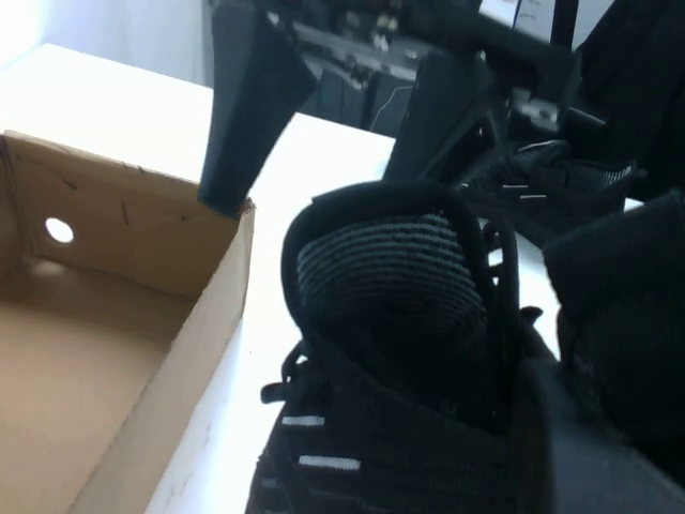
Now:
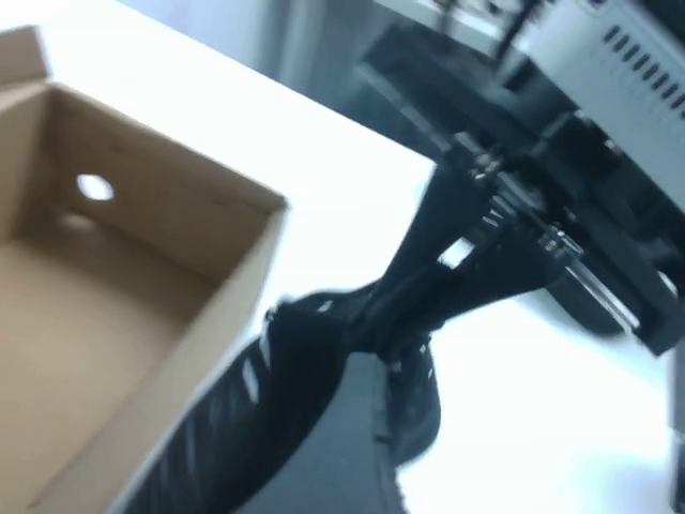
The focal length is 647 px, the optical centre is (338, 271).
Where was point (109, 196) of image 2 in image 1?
[74, 236]
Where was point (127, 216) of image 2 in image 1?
[96, 252]
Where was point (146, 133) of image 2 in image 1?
[96, 163]
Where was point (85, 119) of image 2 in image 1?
[33, 162]
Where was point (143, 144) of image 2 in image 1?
[96, 174]
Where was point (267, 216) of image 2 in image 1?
[235, 222]
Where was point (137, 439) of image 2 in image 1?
[142, 466]
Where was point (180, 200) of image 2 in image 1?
[144, 224]
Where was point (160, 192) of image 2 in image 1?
[123, 220]
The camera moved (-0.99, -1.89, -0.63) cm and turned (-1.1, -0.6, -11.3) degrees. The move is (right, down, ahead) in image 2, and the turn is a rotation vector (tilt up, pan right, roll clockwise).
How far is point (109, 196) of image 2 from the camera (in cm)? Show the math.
Match in image 1: (74, 236)
Lens distortion: small
With the camera's turn undone = (74, 236) rotated by (1.1, 0.6, 11.3) degrees = (94, 173)
Disparity in y = 173 − 196 = -23 px
Pixels from centre = 173 − 271 = -98 px
Depth = (focal length × move down − pixels from centre × move ahead) / disparity = (647 × (-1.89) − (-98) × (-0.63)) / (-23) = (-1222.83 − 61.74) / (-23) = -1284.57 / (-23) = 55.9 cm
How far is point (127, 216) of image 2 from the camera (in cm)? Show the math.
Match in image 1: (96, 252)
Lens distortion: small
With the camera's turn undone = (96, 252) rotated by (1.1, 0.6, 11.3) degrees = (113, 193)
Disparity in y = 193 − 216 = -23 px
Pixels from centre = 193 − 271 = -78 px
Depth = (focal length × move down − pixels from centre × move ahead) / disparity = (647 × (-1.89) − (-78) × (-0.63)) / (-23) = (-1222.83 − 49.14) / (-23) = -1271.97 / (-23) = 55.3 cm
